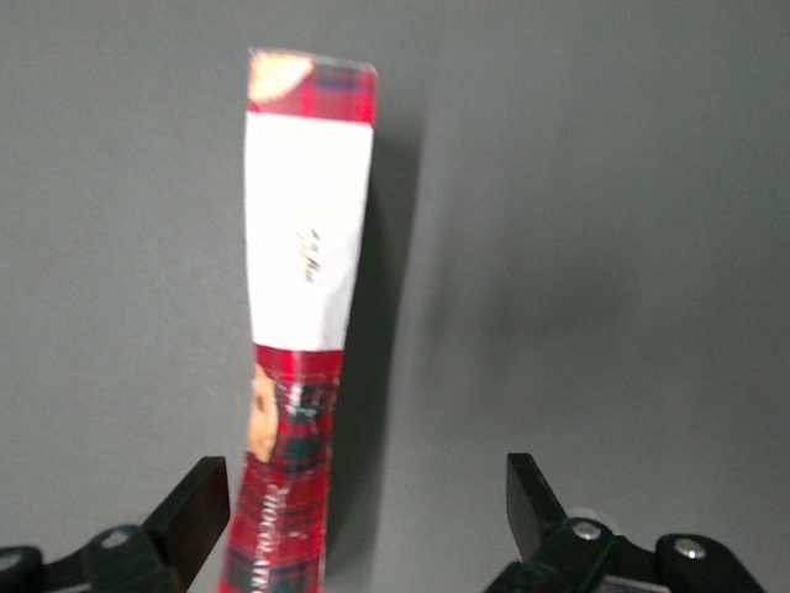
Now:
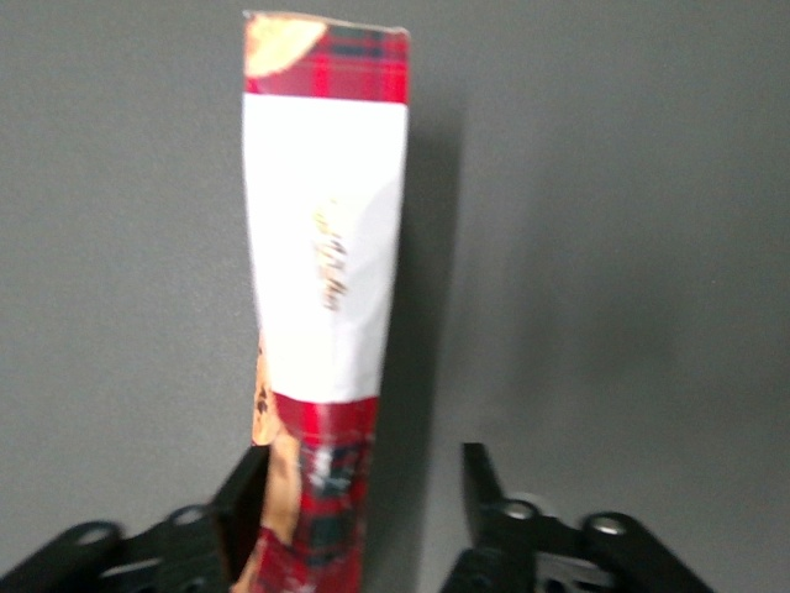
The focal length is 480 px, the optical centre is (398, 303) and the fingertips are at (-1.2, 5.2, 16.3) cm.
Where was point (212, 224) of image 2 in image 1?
[219, 213]
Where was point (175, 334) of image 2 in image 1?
[186, 308]
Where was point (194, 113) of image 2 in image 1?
[204, 117]
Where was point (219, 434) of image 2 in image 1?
[223, 395]
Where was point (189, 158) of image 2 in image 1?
[199, 156]
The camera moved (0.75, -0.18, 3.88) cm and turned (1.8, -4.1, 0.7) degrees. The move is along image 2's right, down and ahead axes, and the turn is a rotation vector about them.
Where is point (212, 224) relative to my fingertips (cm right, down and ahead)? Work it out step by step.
Match in image 1: (219, 213)
Lens distortion: small
Corrected for the turn = (219, 213) rotated by (-1.8, 4.1, -0.7) degrees = (257, 232)
Shift in x = 257 - 212 = 45 px
Pixels from centre = 257 - 398 = -141 px
Depth = (focal length × move right - pixels from centre × move ahead) / shift = (480 × 0.75 - (-141) × 3.88) / 45 = (360 - (-547.08)) / 45 = 907.08 / 45 = 20.2 cm
Right of the camera = (x - centre x) × depth / focal length = (212 - 398) × 20.2 / 480 = -7.8 cm
Down from the camera = (y - centre y) × depth / focal length = (224 - 303) × 20.2 / 480 = -3.3 cm
From the fingertips = (right, down, depth) - fingertips = (-7.8, -3.3, 20.2) - (-1.2, 5.2, 16.3) = (-6.6, -8.5, 3.9) cm
Between the fingers? no
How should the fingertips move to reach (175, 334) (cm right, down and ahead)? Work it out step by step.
Match in image 1: (186, 308)
Lens distortion: small
Corrected for the turn = (186, 308) rotated by (-1.8, 4.1, -0.7) degrees = (226, 325)
Shift in x = 226 - 175 = 51 px
Pixels from centre = 226 - 398 = -172 px
Depth = (focal length × move right - pixels from centre × move ahead) / shift = (480 × 0.75 - (-172) × 3.88) / 51 = (360 - (-667.36)) / 51 = 1027.36 / 51 = 20.1 cm
Right of the camera = (x - centre x) × depth / focal length = (175 - 398) × 20.1 / 480 = -9.3 cm
Down from the camera = (y - centre y) × depth / focal length = (334 - 303) × 20.1 / 480 = 1.3 cm
From the fingertips = (right, down, depth) - fingertips = (-9.3, 1.3, 20.1) - (-1.2, 5.2, 16.3) = (-8.1, -3.9, 3.8) cm
Between the fingers? no
